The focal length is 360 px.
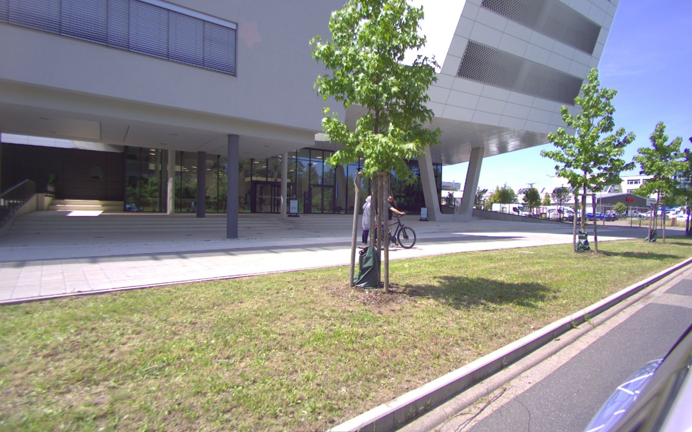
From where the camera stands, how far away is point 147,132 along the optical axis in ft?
48.0

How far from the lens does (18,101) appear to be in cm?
1086

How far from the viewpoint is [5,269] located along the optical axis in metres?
6.72

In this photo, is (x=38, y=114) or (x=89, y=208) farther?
(x=89, y=208)

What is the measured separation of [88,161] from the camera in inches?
1078

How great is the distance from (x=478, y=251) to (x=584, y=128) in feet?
15.2

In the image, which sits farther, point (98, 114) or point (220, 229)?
point (220, 229)

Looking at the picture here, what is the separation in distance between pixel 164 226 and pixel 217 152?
4837 millimetres

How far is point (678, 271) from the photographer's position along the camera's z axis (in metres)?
9.01

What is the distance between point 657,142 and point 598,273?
526 inches

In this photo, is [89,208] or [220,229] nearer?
[220,229]

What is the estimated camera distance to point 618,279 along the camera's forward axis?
731 cm

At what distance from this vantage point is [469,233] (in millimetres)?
20299

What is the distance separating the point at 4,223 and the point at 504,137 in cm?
3210

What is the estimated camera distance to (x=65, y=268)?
704 centimetres

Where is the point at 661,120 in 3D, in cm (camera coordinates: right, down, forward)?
(1453, -422, 1663)

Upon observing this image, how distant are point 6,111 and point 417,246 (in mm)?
14303

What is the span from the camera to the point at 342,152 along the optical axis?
5292 millimetres

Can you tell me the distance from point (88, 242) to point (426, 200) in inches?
970

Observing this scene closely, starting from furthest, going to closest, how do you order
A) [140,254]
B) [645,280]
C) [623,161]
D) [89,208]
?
[89,208] > [623,161] > [140,254] > [645,280]

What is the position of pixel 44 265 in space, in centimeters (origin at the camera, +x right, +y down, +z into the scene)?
(-609, 97, 717)

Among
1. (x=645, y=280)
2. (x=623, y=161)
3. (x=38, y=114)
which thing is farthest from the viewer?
(x=38, y=114)

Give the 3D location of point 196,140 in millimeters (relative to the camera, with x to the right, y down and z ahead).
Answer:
(-6775, -3316, 16163)
